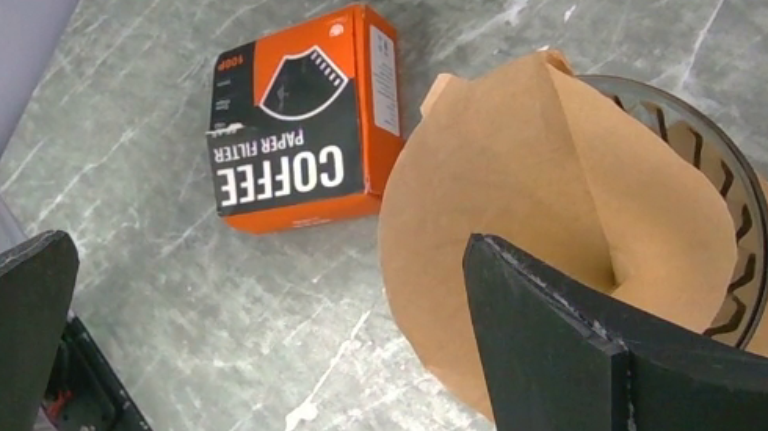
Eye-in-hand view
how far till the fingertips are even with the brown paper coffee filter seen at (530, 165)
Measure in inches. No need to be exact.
3
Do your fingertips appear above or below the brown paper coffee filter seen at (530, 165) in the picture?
below
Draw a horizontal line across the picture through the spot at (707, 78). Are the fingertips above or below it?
below
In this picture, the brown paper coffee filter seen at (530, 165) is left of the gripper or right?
right
